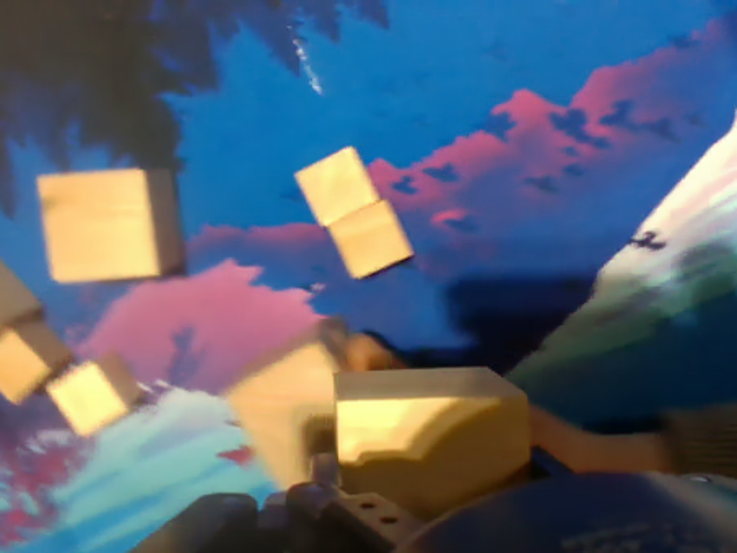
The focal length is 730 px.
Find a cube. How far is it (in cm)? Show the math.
Location: (109, 209)
Opposite edges: (45, 231), (178, 219)
Size in the image = √((178 - 45)² + (231 - 219)²) = 134 px
Physical size ≈ 6.5 cm
Distance from the camera = focal length × physical size / size in the image = 730 × 6.5 / 134 = 35.4 cm
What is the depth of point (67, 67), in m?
0.380
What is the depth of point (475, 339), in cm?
38.5
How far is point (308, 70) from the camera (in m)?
0.370
